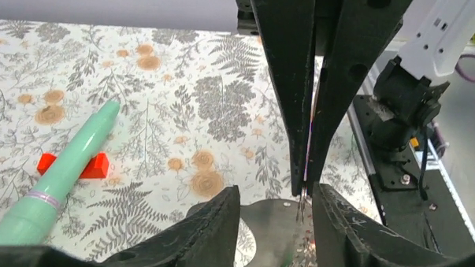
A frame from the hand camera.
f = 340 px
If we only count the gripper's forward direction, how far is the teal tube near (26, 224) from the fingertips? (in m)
Roughly 0.086 metres.
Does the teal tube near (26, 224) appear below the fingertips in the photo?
Yes.
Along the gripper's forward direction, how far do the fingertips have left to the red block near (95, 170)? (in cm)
Approximately 17.6 centimetres.
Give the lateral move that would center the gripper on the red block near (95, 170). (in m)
Roughly 0.236 metres left for the red block near (95, 170).
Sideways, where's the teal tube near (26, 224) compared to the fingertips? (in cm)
26.8 centimetres left, approximately.
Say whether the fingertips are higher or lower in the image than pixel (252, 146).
In the image, the fingertips appear lower than pixel (252, 146).
